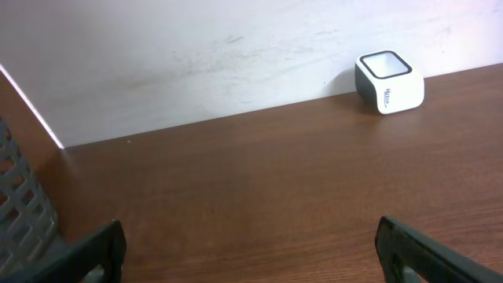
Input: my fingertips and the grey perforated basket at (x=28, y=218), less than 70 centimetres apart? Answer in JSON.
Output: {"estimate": true}
